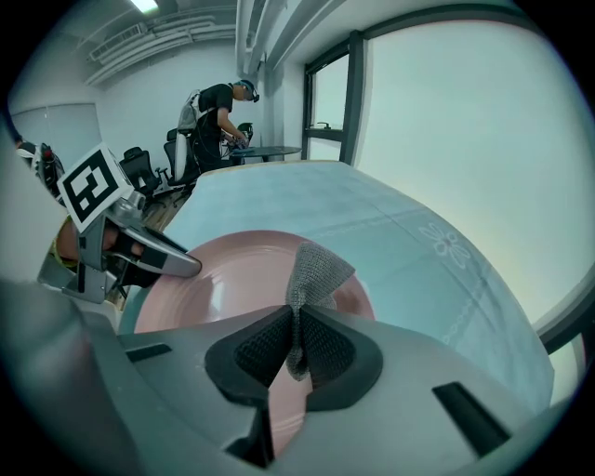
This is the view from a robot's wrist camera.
Depth of the small grey cloth at 312,271 from the viewer? Report lengths in inches. No need to be exact.
=> About 5 inches.
Where along the depth axis is the point at 347,184, counting from the camera? Report lengths in inches. No need to be exact.
=> About 19 inches.
What's the z-distance of the point at 411,321 from the camera? Report lengths in inches. No need to be exact.
=> About 5 inches.
Say whether the point at 297,231 sits closer to the lens than the point at 258,257 does. Write 1 for yes and 0 for no.
=> 0
Please give distance of the small grey cloth at 312,271 from the point at 347,184. Report lengths in inches. No need to be exact.
=> About 18 inches.
Check the photo: how much farther is the point at 251,127 than the point at 413,324? Report lengths in inches. No need to be exact.
=> About 63 inches.
Estimate the distance from the camera to the point at 210,261. Report lengths in inches. No need to be exact.
=> About 7 inches.
Straight-line distance, the point at 413,324 to the point at 258,257? Report lengths in inches. No need to be exact.
=> About 9 inches.
